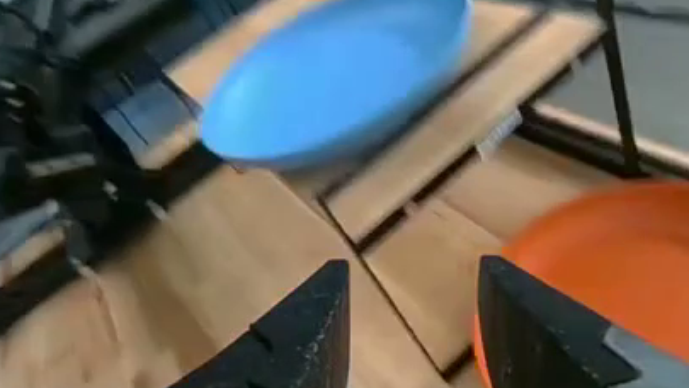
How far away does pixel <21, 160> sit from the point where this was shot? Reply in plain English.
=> From the look of it, pixel <21, 160> is 46.6 cm from the camera.
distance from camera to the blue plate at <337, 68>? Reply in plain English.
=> The estimated depth of the blue plate at <337, 68> from the camera is 38.2 cm.
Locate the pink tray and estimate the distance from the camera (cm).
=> I don't see a pink tray.
